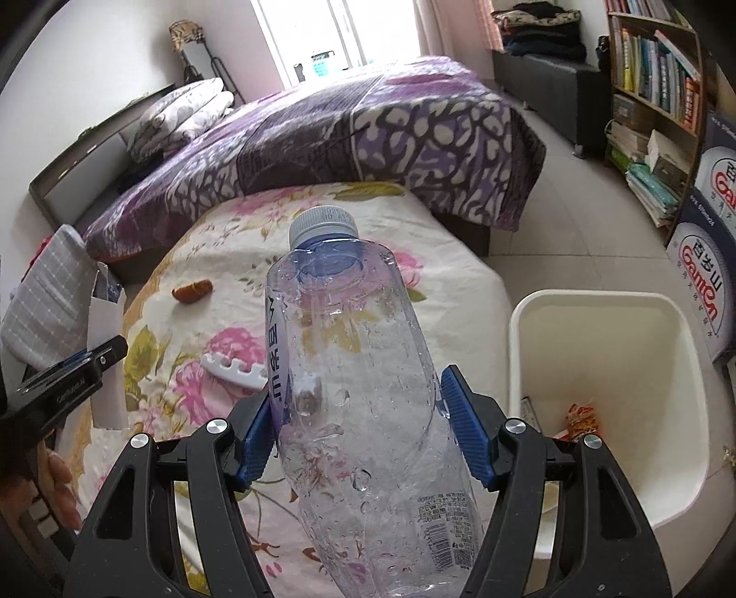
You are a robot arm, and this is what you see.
From the camera's viewpoint, the closer of the surface at [336, 313] and the red wrapper at [582, 421] is the surface at [336, 313].
Measured from the camera, the purple patterned quilt at [368, 134] is 421 mm away.
The depth of the surface at [459, 116] is 370 mm.
Straight-line distance, the red wrapper at [582, 421] to the purple patterned quilt at [368, 134]: 576 mm.
The surface at [143, 316] has a depth from the camera of 371 mm.
